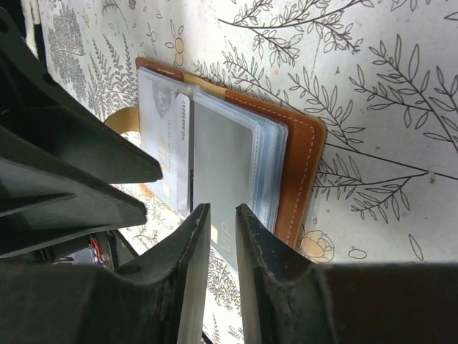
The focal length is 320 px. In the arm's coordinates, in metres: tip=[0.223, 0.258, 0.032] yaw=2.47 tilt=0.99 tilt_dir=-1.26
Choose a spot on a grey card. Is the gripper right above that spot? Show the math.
Grey card: at (222, 137)
Where the gripper would land: (244, 201)
Offset right in the image ~ -0.019 m
Offset up in the image ~ 0.028 m
Image right, in the arm's axes = (cos(yaw), sin(yaw)) = (cos(2.47), sin(2.47)) = (-0.783, 0.622)
Image up, in the arm's axes = (-sin(yaw), cos(yaw)) = (-0.622, -0.783)
Move = offset right * image right + offset up * image up = -0.019 * (-0.783, 0.622) + 0.028 * (-0.622, -0.783) = (-0.003, -0.034) m
New position = tip + move = (0.223, 0.258) + (-0.003, -0.034) = (0.220, 0.224) m
Distance to move = sqrt((-0.003)**2 + (-0.034)**2) = 0.034 m
Lined up (within 0.02 m)? 0.034 >= 0.02, so no
